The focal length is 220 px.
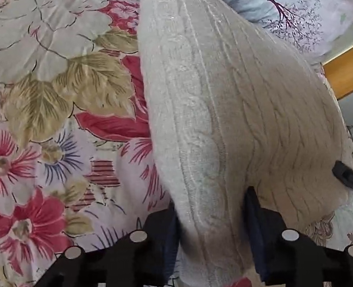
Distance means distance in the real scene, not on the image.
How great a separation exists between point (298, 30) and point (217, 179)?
284mm

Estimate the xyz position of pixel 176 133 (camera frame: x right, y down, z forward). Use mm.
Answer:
(0, -4, 99)

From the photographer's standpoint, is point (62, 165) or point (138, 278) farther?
point (62, 165)

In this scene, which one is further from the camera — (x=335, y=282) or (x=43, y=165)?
(x=43, y=165)

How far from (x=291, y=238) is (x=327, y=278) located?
0.022 meters

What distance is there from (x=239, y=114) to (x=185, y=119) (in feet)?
0.096

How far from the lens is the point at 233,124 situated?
104 millimetres

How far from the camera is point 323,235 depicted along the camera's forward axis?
0.192 meters

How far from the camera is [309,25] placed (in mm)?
249

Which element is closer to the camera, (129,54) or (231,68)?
(231,68)

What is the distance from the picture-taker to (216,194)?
0.094 metres

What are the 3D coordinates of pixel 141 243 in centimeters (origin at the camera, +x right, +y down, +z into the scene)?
(-1.4, 3.7, 7.8)

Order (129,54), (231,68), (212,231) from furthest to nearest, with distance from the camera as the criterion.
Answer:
(129,54)
(231,68)
(212,231)

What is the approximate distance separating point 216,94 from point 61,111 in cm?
8.1

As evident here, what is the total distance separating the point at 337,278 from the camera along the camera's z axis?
5.5 cm

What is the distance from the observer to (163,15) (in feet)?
0.371

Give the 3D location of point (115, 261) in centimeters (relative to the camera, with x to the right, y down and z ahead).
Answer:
(-2.3, 4.1, 6.8)

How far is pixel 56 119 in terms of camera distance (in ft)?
0.338

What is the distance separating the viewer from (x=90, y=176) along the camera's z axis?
0.340ft

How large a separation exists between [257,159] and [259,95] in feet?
0.137

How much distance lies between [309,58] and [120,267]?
39.7 centimetres

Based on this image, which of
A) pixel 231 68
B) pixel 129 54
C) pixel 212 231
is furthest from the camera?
pixel 129 54

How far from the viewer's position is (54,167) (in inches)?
3.73
